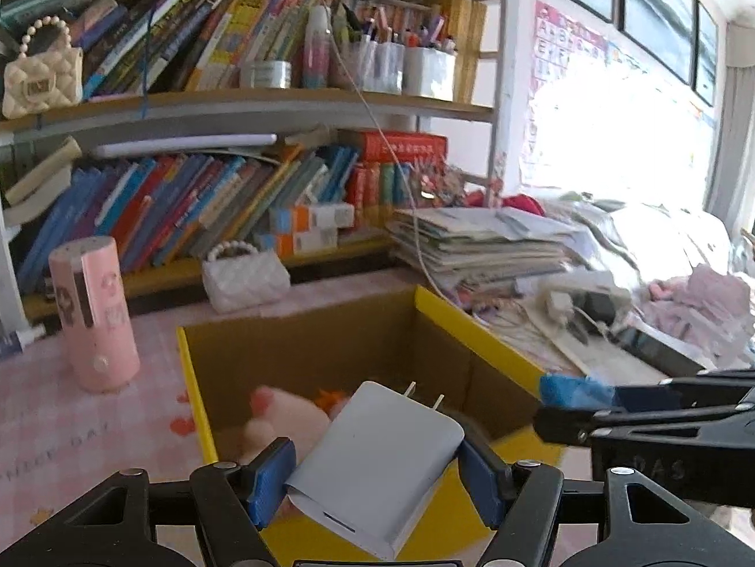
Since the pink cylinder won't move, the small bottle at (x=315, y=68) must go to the left in the image to meet it.
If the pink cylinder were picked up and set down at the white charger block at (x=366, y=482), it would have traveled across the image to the right.
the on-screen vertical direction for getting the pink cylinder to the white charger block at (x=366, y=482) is down
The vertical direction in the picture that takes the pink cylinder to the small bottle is up.
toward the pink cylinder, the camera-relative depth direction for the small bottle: closer
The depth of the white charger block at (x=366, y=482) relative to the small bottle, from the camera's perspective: closer.
